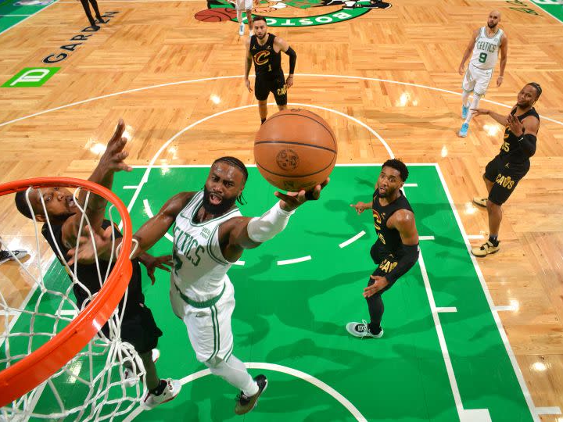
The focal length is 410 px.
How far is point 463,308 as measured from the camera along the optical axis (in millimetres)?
4283

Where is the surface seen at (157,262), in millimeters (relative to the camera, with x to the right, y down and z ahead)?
(-991, 410, 3281)

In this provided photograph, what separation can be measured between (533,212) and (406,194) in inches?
66.6

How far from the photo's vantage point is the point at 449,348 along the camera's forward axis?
3940 millimetres

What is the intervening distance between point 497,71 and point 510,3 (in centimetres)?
570

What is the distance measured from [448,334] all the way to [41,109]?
821cm

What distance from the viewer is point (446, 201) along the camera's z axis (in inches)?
222

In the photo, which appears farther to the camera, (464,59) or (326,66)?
(326,66)

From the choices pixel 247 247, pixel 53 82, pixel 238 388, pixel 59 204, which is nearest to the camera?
pixel 247 247

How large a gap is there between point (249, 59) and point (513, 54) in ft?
22.6

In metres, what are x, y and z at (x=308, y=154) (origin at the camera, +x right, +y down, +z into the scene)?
(0.18, -0.39, 2.79)

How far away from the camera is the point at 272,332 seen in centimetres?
414

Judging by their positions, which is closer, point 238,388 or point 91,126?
point 238,388

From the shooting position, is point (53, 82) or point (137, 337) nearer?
point (137, 337)

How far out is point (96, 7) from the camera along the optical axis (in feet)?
38.8

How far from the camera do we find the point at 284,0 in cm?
1366

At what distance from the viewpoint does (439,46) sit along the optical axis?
33.5 feet

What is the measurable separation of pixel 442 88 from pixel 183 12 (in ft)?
28.4

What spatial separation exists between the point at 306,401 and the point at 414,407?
932mm

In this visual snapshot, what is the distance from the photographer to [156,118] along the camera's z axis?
25.2 feet

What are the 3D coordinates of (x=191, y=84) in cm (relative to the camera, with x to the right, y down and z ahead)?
(-194, -273, 881)

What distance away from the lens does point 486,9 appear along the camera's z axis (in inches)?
482

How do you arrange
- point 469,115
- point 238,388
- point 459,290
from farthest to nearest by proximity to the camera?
1. point 469,115
2. point 459,290
3. point 238,388
